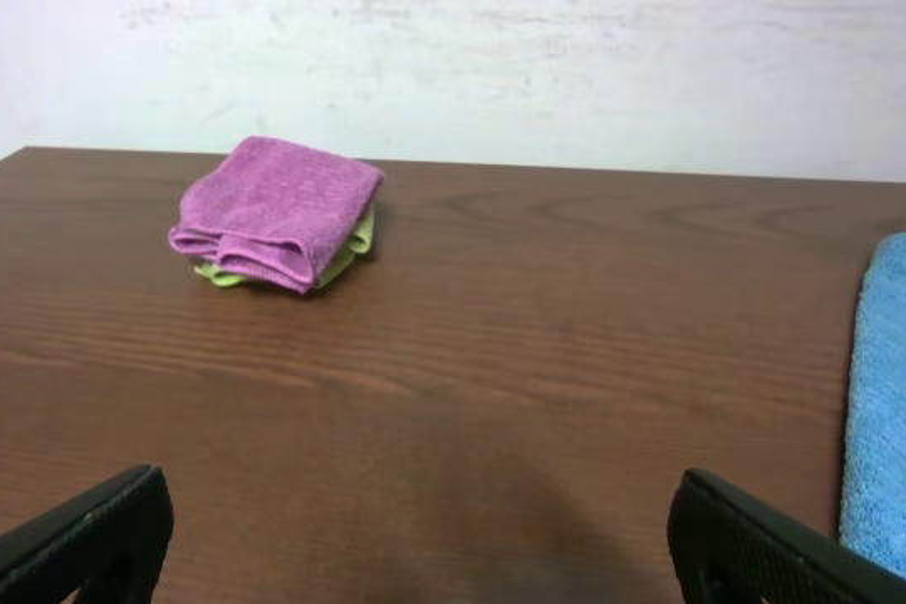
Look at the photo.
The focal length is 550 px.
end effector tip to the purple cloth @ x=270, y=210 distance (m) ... 0.34
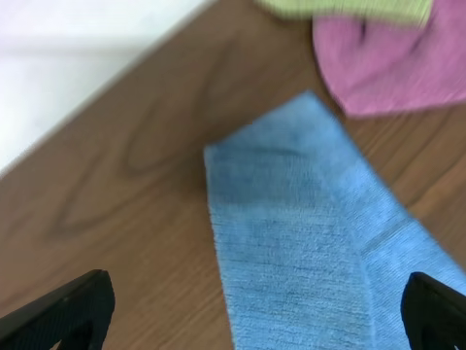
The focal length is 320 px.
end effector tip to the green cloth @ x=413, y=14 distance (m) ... 0.32
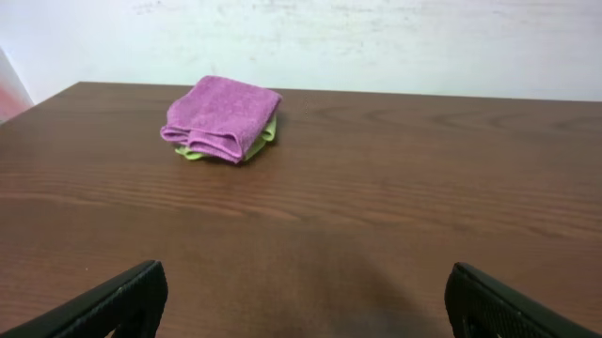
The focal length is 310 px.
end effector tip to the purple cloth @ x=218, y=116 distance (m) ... 0.34
